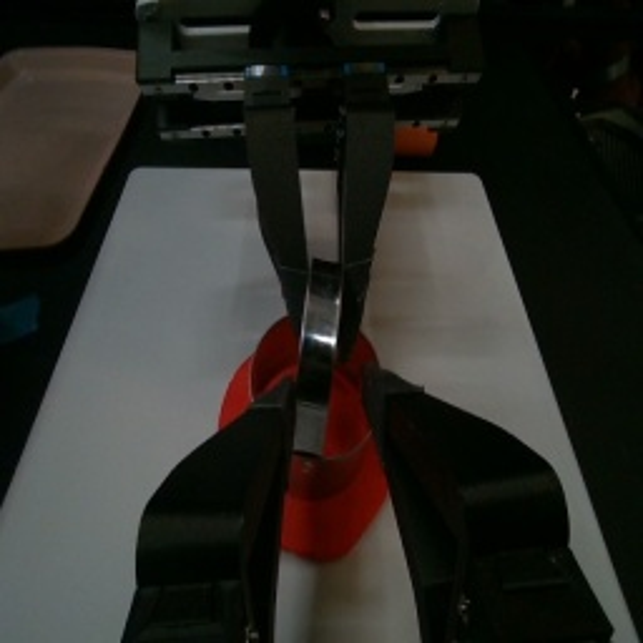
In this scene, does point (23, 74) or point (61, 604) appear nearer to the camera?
point (61, 604)

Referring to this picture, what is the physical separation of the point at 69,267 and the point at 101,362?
0.07m

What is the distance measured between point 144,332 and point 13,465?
7.9cm

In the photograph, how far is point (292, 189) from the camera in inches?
6.05

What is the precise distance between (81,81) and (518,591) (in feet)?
1.57

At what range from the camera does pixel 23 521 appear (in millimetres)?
177

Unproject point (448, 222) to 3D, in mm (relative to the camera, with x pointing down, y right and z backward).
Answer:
(-57, 90, -285)

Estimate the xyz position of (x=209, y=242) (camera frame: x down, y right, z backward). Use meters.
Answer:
(-0.044, -0.080, -0.273)

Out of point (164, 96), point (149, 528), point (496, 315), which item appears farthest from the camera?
point (496, 315)

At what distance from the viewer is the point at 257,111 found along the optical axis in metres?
0.15

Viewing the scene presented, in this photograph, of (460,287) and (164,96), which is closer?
(164,96)

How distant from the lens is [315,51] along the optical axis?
0.492 ft

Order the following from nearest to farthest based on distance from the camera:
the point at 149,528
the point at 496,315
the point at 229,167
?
the point at 149,528, the point at 496,315, the point at 229,167

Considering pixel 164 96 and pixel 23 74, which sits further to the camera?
pixel 23 74

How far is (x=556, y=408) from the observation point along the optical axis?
8.29 inches

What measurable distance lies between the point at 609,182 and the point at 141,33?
338 millimetres

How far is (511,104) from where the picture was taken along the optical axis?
36.9cm

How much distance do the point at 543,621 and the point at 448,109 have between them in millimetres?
152

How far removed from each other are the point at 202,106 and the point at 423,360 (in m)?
0.15

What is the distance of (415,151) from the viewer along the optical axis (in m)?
0.32

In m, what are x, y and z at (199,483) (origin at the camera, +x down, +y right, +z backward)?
(0.024, -0.025, -0.079)

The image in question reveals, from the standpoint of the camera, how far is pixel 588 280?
0.26 metres

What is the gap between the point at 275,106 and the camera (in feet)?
0.49
